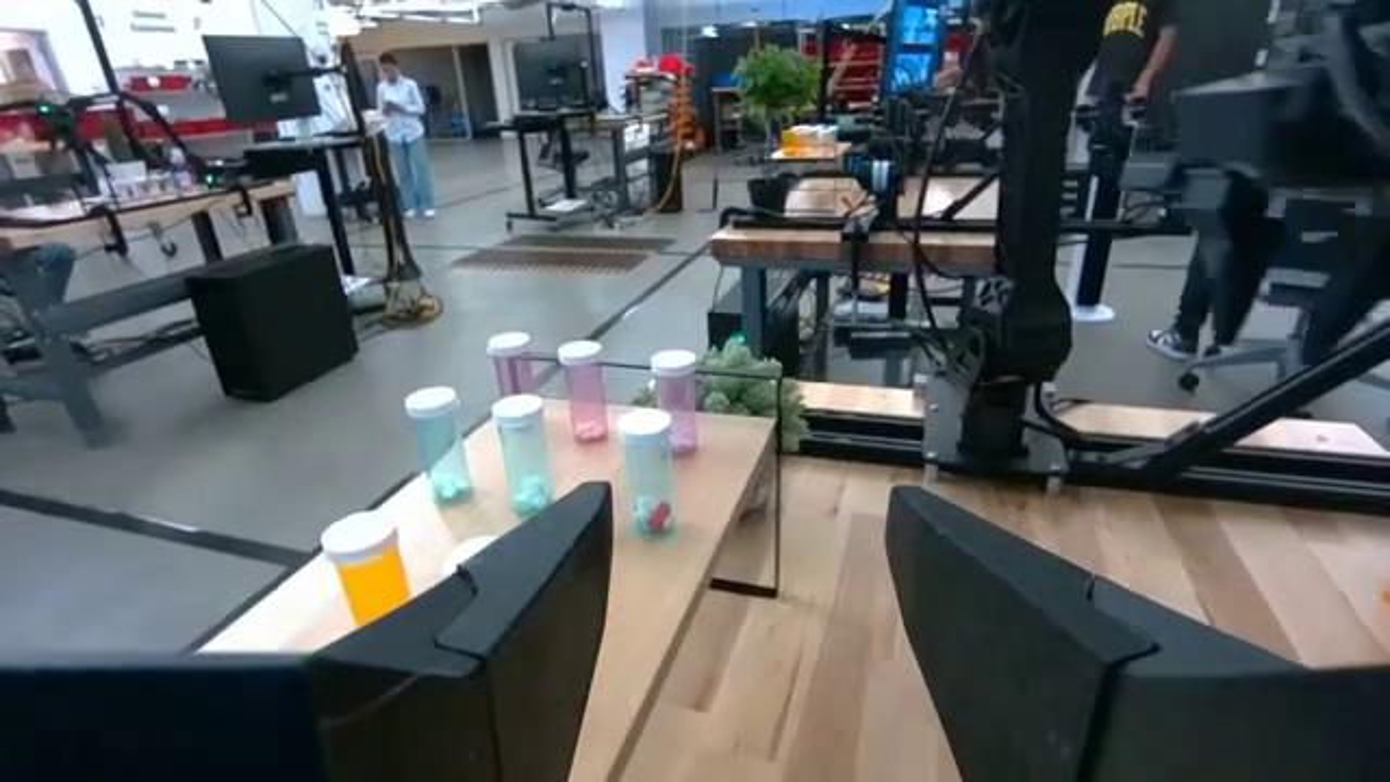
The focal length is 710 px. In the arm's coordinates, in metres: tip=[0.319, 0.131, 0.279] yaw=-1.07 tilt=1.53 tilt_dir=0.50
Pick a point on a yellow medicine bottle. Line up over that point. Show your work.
Yellow medicine bottle: pixel (359, 541)
Where the gripper would land: below the image
Gap right in the image ≈ -0.145 m
Gap up in the image ≈ 0.129 m
Image right, in the arm's axes = (cos(yaw), sin(yaw)) = (cos(-1.07), sin(-1.07)) = (0.480, -0.877)
Image up, in the arm's axes = (-sin(yaw), cos(yaw)) = (0.877, 0.480)
Move = gap right * image right + gap up * image up = -0.145 * (0.480, -0.877) + 0.129 * (0.877, 0.480) = (0.044, 0.189) m
Target = tip + move = (0.319, 0.131) + (0.044, 0.189) = (0.363, 0.320) m
Distance to move = sqrt(0.044^2 + 0.189^2) = 0.194 m
Lined up already (within 0.02 m)? 0.194 >= 0.02, so no
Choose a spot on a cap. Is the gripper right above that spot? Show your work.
Cap: pixel (509, 344)
Where the gripper would land: below the image
Gap right in the image ≈ -0.140 m
Gap up in the image ≈ 0.346 m
Image right, in the arm's axes = (cos(yaw), sin(yaw)) = (cos(-1.07), sin(-1.07)) = (0.480, -0.877)
Image up, in the arm's axes = (-sin(yaw), cos(yaw)) = (0.877, 0.480)
Move = gap right * image right + gap up * image up = -0.140 * (0.480, -0.877) + 0.346 * (0.877, 0.480) = (0.236, 0.289) m
Target = tip + move = (0.319, 0.131) + (0.236, 0.289) = (0.555, 0.420) m
Distance to move = sqrt(0.236^2 + 0.289^2) = 0.373 m
Lined up (within 0.02 m)? 0.373 >= 0.02, so no
